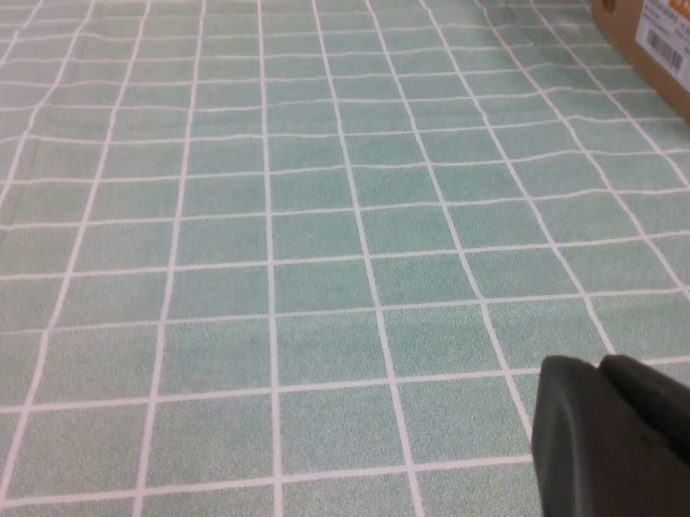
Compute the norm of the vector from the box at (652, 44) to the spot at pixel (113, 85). 37.4 cm
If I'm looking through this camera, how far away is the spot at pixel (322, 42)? 52.2 cm
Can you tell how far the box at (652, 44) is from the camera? 45.4 cm
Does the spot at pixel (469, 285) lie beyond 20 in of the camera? no
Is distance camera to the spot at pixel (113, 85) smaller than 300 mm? no
